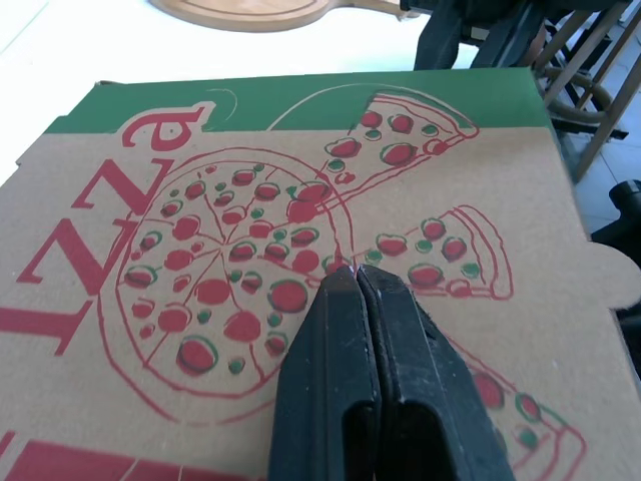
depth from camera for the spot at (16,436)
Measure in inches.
3.6 inches

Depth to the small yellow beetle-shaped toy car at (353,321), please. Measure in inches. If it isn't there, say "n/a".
n/a

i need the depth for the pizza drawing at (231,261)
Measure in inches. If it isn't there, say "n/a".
4.7 inches

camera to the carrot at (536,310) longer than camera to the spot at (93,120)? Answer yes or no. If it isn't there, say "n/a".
n/a

